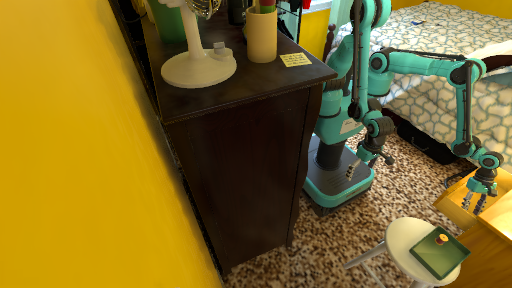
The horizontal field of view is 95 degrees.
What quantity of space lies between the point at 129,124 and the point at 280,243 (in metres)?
1.335

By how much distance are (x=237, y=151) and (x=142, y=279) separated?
2.039ft

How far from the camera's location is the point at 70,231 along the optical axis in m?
0.063

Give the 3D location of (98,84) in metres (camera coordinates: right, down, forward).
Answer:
(-0.119, -0.045, 0.176)

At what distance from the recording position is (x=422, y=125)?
1.807 m

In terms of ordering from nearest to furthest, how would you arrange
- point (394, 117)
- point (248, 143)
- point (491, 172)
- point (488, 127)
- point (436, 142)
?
1. point (248, 143)
2. point (491, 172)
3. point (488, 127)
4. point (436, 142)
5. point (394, 117)

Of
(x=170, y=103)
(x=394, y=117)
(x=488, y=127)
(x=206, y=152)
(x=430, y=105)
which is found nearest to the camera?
(x=170, y=103)

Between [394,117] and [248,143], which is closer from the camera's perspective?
[248,143]

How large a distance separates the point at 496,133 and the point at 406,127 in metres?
0.609

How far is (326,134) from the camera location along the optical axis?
1289 millimetres

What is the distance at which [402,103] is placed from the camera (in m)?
1.892

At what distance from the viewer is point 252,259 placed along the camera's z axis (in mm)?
1438

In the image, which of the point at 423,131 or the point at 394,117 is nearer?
the point at 423,131

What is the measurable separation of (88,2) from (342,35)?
2.349 m

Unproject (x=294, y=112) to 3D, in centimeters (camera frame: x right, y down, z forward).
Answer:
(11.7, -9.6, 70.9)

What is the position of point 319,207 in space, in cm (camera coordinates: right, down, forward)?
(42.0, 42.0, 154.8)

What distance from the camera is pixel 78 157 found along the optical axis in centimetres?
8.7

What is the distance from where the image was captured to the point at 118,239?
9.4 centimetres

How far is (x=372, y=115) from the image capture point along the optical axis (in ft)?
2.697

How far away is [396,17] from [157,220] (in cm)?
292.6

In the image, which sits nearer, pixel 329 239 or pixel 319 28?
pixel 329 239

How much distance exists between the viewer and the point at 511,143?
1.396 meters

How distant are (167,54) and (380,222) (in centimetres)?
162.1
